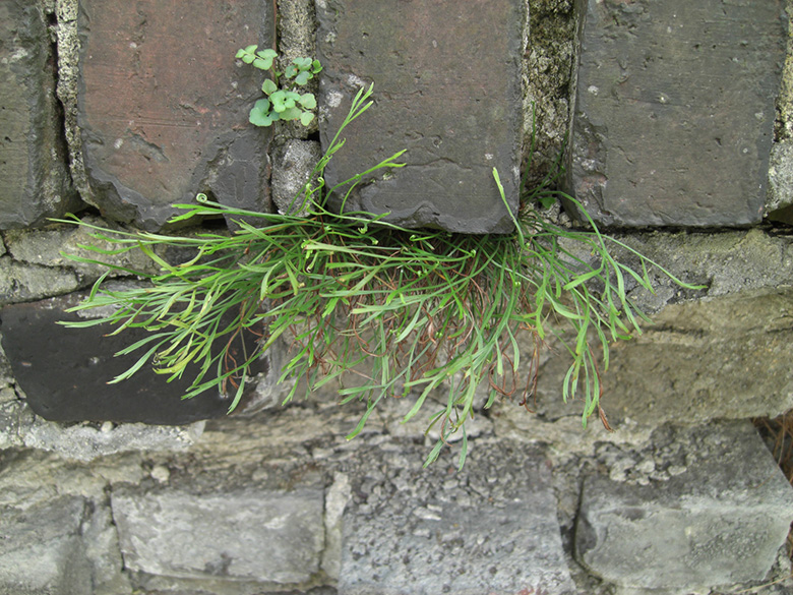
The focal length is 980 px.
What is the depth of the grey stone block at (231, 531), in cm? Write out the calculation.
Edges: (119, 536), (324, 536)
Real span ≈ 8.5 cm
Span in pixels = 324 - 119 = 205 px
Depth = focal length × real span / span in pixels = 980 × 8.5 / 205 = 40.6 cm
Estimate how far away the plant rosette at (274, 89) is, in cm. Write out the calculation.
Edges: (239, 59), (317, 60)
Real span ≈ 2.6 cm
Span in pixels = √((317 - 239)² + (60 - 59)²) = 78 px
Depth = focal length × real span / span in pixels = 980 × 2.6 / 78 = 32.7 cm
